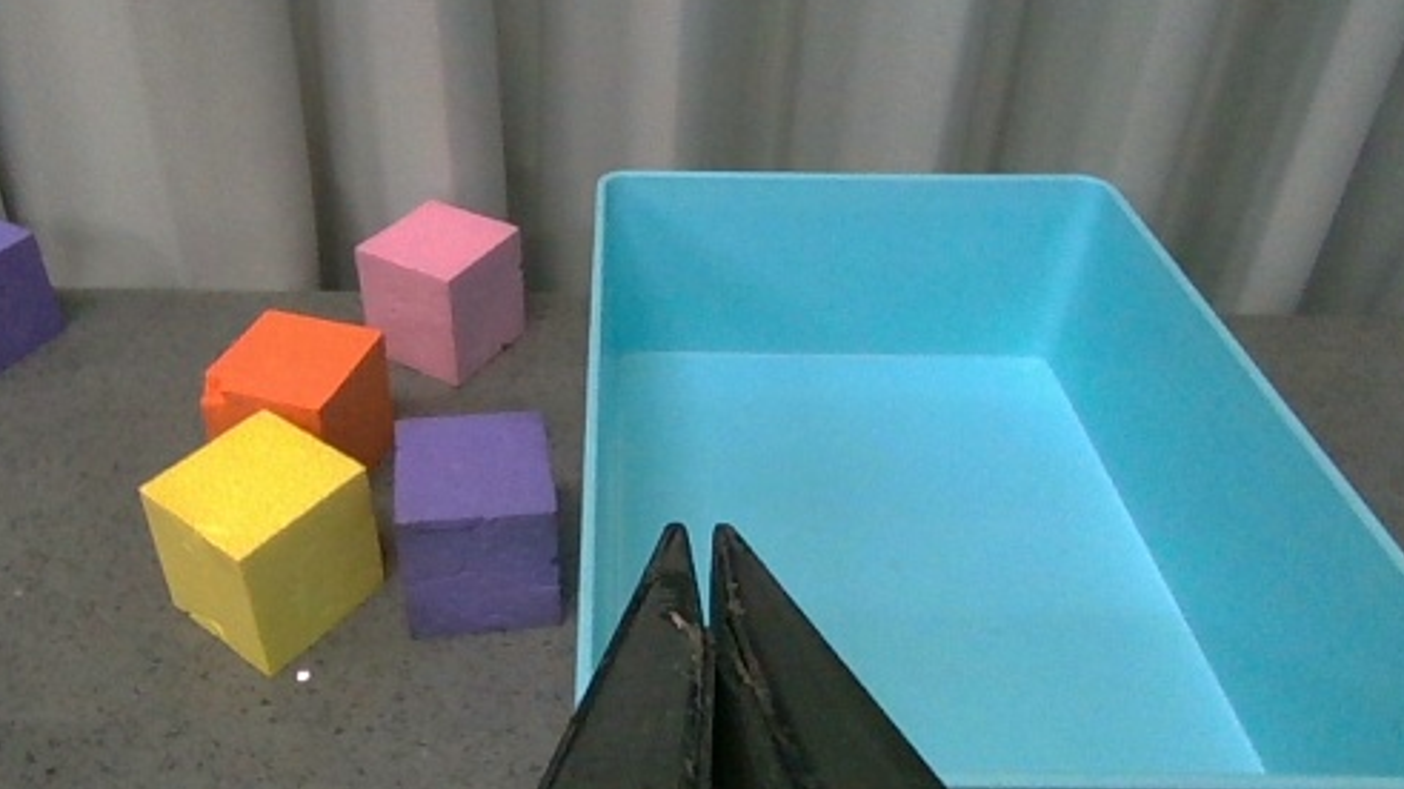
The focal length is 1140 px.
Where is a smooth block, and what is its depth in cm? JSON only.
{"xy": [444, 273], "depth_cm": 54.2}
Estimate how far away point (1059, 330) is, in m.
0.565
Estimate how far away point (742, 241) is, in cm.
55.7
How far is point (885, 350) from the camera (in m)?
0.586
